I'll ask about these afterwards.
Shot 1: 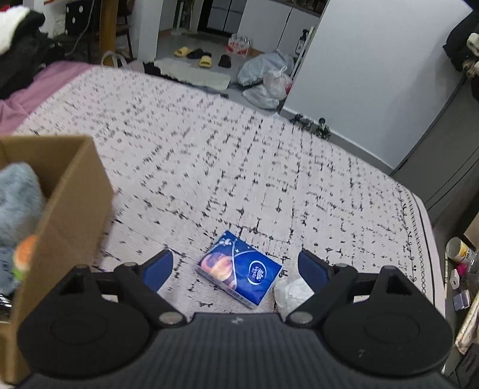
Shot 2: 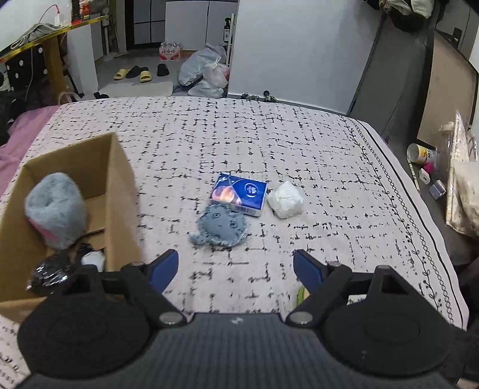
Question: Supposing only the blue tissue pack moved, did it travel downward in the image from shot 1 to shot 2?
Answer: no

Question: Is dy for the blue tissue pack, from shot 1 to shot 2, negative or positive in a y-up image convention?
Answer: positive

